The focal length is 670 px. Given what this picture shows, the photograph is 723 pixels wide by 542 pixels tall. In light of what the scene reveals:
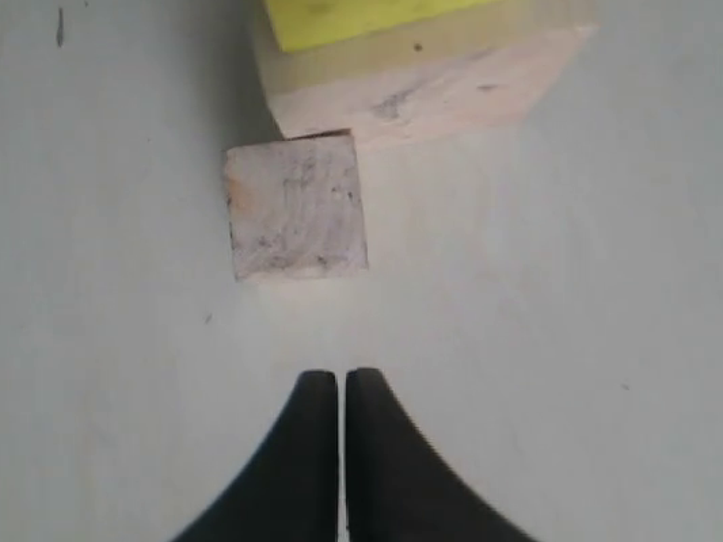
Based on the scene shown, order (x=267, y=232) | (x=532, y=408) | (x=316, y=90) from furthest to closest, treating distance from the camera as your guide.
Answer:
(x=532, y=408)
(x=267, y=232)
(x=316, y=90)

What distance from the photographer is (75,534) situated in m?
0.22

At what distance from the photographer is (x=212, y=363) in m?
0.23

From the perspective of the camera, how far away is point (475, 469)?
22.3 cm

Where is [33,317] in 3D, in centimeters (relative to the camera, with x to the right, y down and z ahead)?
(-11.3, 1.6, 22.8)

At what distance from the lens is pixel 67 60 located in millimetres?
234

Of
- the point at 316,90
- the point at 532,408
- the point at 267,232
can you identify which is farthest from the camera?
the point at 532,408

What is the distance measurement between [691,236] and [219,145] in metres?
0.16

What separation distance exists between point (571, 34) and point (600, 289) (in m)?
0.10

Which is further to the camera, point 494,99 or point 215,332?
point 215,332

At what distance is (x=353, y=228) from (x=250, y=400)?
75 mm

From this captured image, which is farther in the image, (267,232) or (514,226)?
(514,226)

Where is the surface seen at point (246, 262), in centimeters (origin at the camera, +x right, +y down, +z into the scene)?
(-3.3, -0.2, 18.8)

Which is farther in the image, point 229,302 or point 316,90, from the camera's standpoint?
point 229,302

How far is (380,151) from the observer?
0.755 feet

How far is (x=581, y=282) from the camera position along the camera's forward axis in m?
0.23

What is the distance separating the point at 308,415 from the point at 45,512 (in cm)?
16.9

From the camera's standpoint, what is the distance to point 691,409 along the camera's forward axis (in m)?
0.22

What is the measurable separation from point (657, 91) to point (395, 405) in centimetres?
18.0

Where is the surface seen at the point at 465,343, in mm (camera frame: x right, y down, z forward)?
(35, 24, 226)

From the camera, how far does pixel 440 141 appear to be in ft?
0.76

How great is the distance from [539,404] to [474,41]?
0.12m

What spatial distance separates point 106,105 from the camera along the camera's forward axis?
23.2 cm
